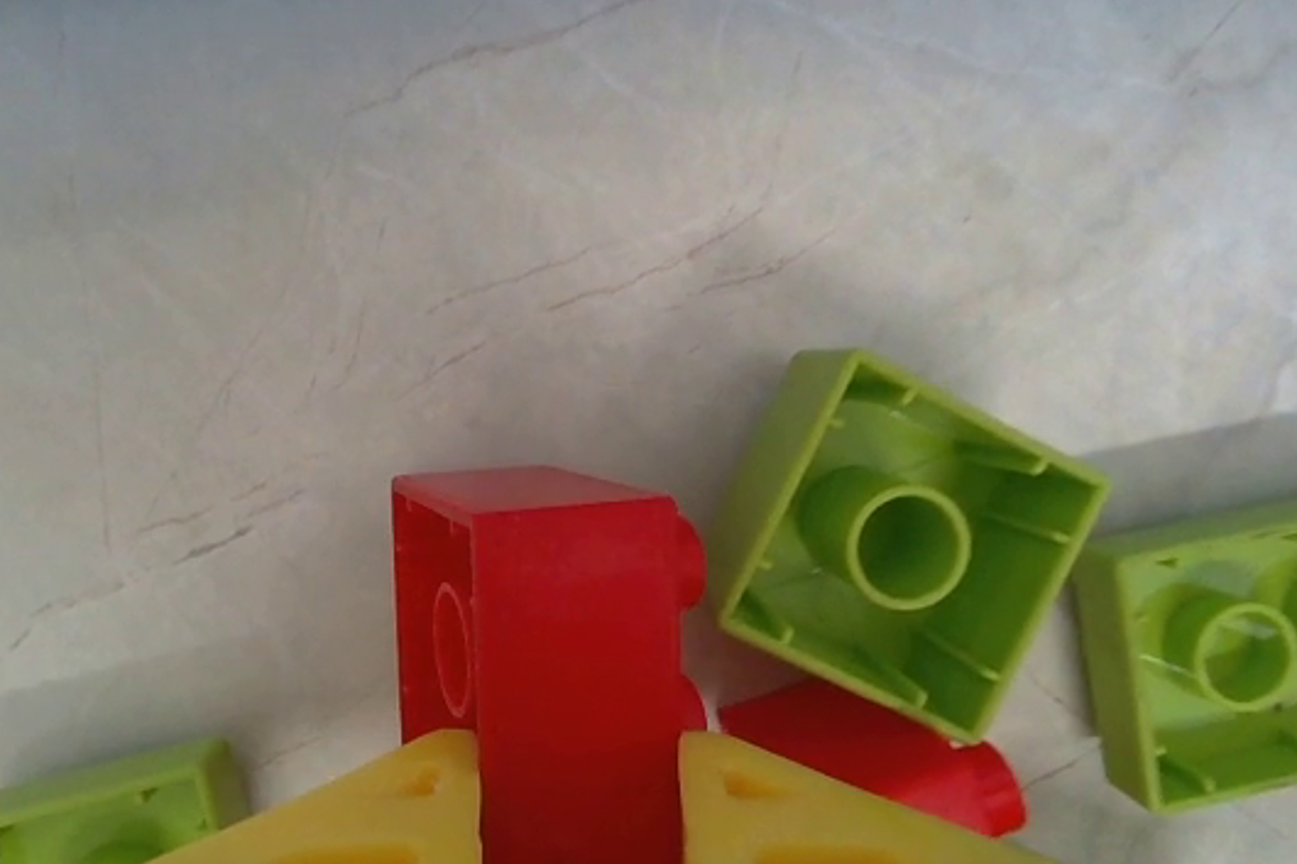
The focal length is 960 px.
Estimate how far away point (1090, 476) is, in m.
0.098
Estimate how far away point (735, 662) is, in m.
0.121
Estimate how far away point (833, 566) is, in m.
0.103
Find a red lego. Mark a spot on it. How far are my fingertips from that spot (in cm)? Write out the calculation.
Where the fingertips would meet: pixel (584, 790), depth ≈ 9.3 cm
Red lego: pixel (816, 723), depth ≈ 11.0 cm
Ahead = object depth − fingertip depth = 11.0 − 9.3 = 1.7 cm
Right of the fingertips ≈ 2.7 cm
Down from the fingertips ≈ -0.1 cm
Distance = √(ahead² + right² + down²) = √(1.7² + 2.7² + (-0.1)²) = 3.2 cm
